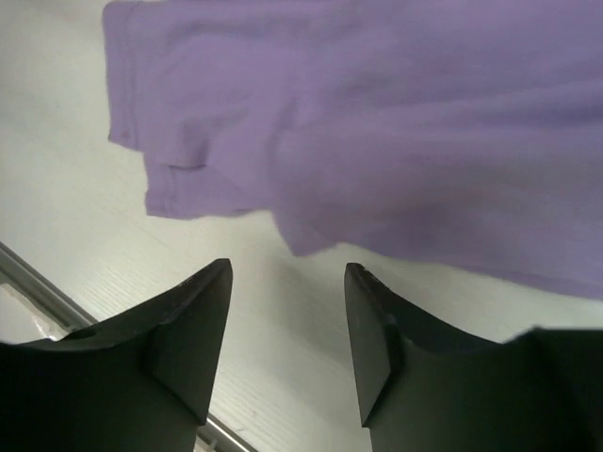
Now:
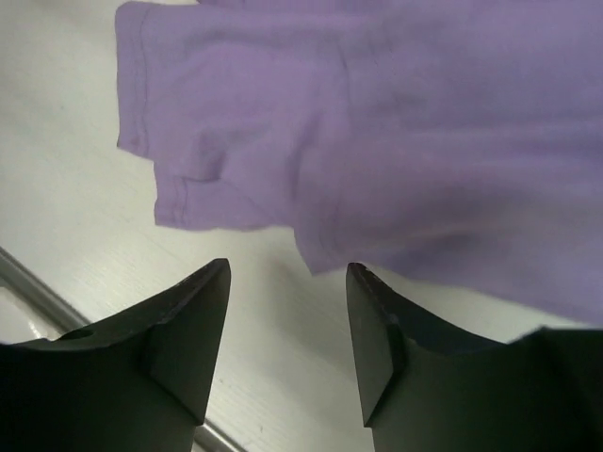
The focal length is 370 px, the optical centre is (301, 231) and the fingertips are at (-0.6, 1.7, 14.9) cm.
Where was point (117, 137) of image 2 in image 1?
[108, 131]
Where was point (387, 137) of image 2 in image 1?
[356, 117]
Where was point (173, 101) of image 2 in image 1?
[159, 93]
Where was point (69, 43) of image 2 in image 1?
[62, 41]
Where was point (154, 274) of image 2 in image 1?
[151, 266]
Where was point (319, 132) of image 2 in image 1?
[294, 115]
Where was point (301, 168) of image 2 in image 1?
[279, 151]
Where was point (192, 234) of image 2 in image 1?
[182, 222]
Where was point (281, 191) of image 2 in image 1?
[261, 175]
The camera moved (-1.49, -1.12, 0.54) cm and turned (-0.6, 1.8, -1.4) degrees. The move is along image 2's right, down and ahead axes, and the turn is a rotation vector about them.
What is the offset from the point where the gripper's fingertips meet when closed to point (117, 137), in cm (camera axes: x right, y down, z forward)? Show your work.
In image 1: (108, 131)
Lens distortion: small
Without the rotation = (108, 131) rotated by (0.6, -1.8, 1.4) degrees = (95, 120)
Parallax in x = 95 − 117 = -22 px
Pixels from centre = 95 − 301 = -206 px
Depth = (focal length × move right − pixels from centre × move ahead) / parallax = (370 × (-1.49) − (-206) × 0.54) / (-22) = (-551.3 − (-111.24)) / (-22) = -440.06 / (-22) = 20.0 cm
Right of the camera ≈ -10.1 cm
Down from the camera ≈ -5.1 cm
Offset = (right, down, depth) − fingertips = (-10.1, -5.1, 20.0) − (-0.6, 1.7, 14.9) = (-9.5, -6.8, 5.1) cm
Between the fingers? no
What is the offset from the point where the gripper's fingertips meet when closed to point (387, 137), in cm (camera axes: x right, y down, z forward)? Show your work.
In image 1: (356, 117)
Lens distortion: small
Without the rotation = (356, 117) rotated by (0.6, -1.8, 1.4) degrees = (347, 114)
Parallax in x = 347 − 387 = -40 px
Pixels from centre = 347 − 301 = 46 px
Depth = (focal length × move right − pixels from centre × move ahead) / parallax = (370 × (-1.49) − 46 × 0.54) / (-40) = (-551.3 − 24.84) / (-40) = -576.14 / (-40) = 14.4 cm
Right of the camera = (x − centre x) × depth / focal length = (387 − 301) × 14.4 / 370 = 3.3 cm
Down from the camera = (y − centre y) × depth / focal length = (137 − 231) × 14.4 / 370 = -3.7 cm
Offset = (right, down, depth) − fingertips = (3.3, -3.7, 14.4) − (-0.6, 1.7, 14.9) = (3.9, -5.4, -0.5) cm
Between the fingers? no
